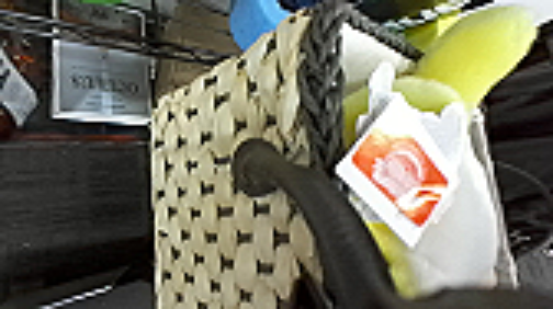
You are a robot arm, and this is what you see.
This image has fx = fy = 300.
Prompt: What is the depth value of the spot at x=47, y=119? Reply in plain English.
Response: Around 0.736 m.

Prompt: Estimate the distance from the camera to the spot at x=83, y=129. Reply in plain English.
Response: Its depth is about 0.786 m.

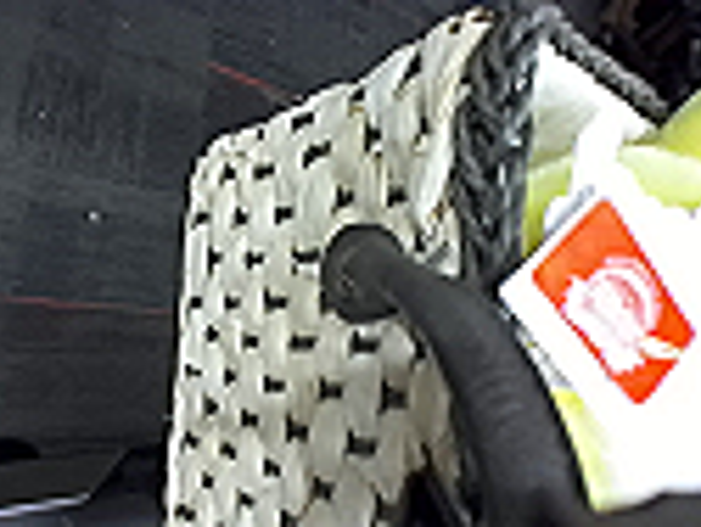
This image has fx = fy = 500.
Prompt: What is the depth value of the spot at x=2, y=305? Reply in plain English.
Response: Around 0.683 m.

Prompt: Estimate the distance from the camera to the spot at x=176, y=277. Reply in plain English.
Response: Its depth is about 0.829 m.

